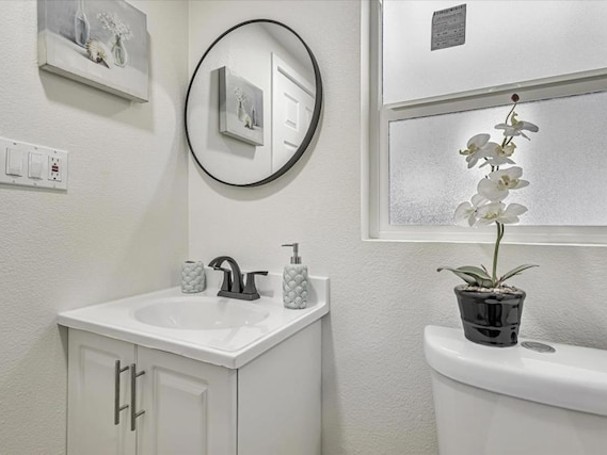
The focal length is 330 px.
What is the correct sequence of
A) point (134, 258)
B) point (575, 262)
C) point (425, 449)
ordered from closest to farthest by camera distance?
1. point (575, 262)
2. point (425, 449)
3. point (134, 258)

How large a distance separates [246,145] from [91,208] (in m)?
0.54

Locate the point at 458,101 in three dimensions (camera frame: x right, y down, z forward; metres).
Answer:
(0.46, -0.38, 1.00)

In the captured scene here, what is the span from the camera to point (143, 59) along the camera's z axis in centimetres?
112

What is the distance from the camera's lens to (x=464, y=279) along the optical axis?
0.79 metres

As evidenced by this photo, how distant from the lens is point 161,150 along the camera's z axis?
4.04ft

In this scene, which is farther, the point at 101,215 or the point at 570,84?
the point at 101,215

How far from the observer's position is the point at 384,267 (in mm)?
986

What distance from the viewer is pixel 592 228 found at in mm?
839

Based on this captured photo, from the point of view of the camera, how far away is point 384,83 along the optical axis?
3.61ft

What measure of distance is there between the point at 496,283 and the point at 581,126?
1.60 ft

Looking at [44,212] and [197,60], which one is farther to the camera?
[197,60]

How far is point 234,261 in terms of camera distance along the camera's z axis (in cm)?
115

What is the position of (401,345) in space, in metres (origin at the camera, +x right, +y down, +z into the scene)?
(0.28, 0.34, 0.96)

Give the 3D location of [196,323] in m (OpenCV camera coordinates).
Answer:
(-0.36, 0.32, 1.11)

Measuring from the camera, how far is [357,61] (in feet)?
3.43

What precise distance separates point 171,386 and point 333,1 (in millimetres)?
1205

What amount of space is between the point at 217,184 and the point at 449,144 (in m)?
0.83

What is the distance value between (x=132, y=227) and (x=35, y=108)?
424 millimetres

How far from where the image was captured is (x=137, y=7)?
1.13 metres

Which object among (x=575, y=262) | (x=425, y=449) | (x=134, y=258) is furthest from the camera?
(x=134, y=258)

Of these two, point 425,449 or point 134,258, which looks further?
point 134,258

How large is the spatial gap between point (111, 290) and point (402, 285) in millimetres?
909
